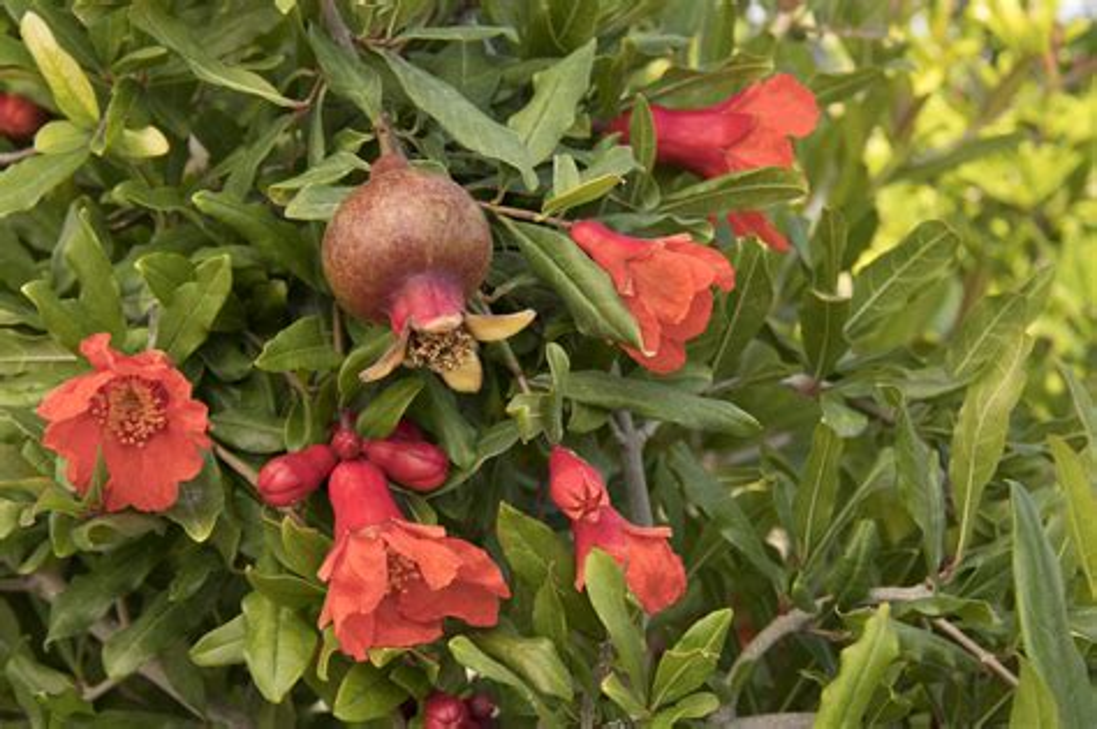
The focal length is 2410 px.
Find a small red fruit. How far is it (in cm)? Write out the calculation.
Position in the image: (410, 461)
Endpoints: (364, 447), (447, 475)
Size in the image = √((447 − 364)² + (475 − 447)²) = 88 px
True size ≈ 2.2 cm
Distance = focal length × true size ÷ size in the image = 2410 × 2.2 ÷ 88 = 60.2 cm
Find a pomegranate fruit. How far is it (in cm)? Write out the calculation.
Position in the image: (415, 269)
Endpoints: (373, 165), (468, 389)
Size in the image = √((468 − 373)² + (389 − 165)²) = 243 px
True size ≈ 5.8 cm
Distance = focal length × true size ÷ size in the image = 2410 × 5.8 ÷ 243 = 57.5 cm
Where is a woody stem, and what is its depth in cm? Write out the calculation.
Position in the image: (632, 466)
Endpoints: (623, 410), (644, 524)
Size in the image = √((644 − 623)² + (524 − 410)²) = 116 px
True size ≈ 3.2 cm
Distance = focal length × true size ÷ size in the image = 2410 × 3.2 ÷ 116 = 66.5 cm
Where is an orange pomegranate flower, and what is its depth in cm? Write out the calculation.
Position in the image: (737, 140)
Endpoints: (609, 128), (813, 128)
Size in the image = 813 − 609 = 204 px
True size ≈ 5.6 cm
Distance = focal length × true size ÷ size in the image = 2410 × 5.6 ÷ 204 = 66.2 cm
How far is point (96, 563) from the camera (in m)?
0.649
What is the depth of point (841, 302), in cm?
67.8
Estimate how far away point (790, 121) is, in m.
0.671
